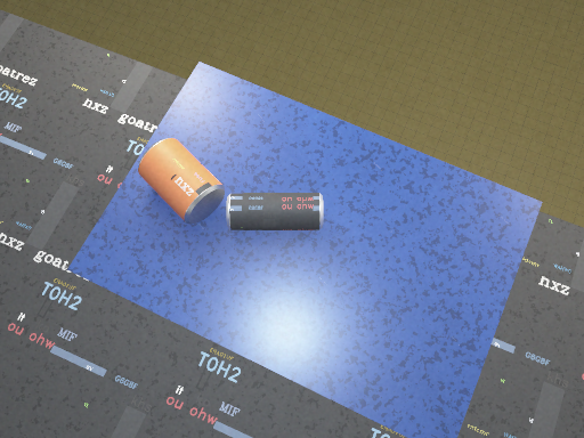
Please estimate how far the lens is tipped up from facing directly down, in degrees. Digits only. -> 21
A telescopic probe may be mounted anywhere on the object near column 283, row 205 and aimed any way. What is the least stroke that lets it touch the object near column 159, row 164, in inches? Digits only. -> 0.3
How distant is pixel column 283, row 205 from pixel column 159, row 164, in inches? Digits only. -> 7.1
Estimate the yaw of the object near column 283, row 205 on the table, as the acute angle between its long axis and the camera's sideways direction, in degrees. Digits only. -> 0
